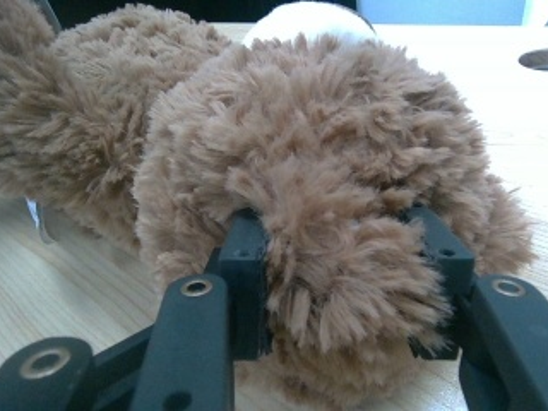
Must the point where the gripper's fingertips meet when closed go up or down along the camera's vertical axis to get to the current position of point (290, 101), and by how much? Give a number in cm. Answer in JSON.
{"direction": "up", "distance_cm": 3.0}

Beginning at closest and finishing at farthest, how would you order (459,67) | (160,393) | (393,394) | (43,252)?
(160,393), (393,394), (43,252), (459,67)

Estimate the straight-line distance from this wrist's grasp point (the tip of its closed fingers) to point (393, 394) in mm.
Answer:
71

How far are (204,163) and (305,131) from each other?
0.02 meters

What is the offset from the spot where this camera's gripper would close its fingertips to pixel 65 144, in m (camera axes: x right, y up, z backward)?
(-0.112, 0.035, -0.066)

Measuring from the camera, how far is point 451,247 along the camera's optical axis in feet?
0.24

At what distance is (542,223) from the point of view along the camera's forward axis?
174 millimetres

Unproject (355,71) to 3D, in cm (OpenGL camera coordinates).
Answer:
(2.0, 3.3, -8.9)

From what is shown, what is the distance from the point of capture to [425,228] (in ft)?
0.26

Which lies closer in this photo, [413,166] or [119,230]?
[413,166]

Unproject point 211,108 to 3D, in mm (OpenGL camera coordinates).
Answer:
(-14, 23, -88)

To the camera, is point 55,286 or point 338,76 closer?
point 338,76

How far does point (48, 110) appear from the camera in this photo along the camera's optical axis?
0.18 m

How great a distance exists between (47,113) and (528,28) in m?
0.43

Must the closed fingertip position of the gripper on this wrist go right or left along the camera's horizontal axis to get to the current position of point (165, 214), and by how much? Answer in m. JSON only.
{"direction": "left", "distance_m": 0.043}

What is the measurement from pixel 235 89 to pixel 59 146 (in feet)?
0.41

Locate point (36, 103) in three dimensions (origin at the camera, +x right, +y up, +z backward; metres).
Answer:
(-0.108, 0.047, -0.176)

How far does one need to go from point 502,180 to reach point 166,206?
191mm

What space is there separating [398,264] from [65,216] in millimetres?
266

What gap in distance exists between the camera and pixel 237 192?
0.268 feet

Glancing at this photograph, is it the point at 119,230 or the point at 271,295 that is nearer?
the point at 271,295

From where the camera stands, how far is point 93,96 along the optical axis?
182mm

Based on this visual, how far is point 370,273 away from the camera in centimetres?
7.2

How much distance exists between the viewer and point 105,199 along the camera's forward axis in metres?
0.19

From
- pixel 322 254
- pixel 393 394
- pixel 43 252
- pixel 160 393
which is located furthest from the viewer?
pixel 43 252

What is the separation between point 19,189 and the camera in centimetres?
18.9

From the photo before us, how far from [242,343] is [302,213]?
2.9 cm
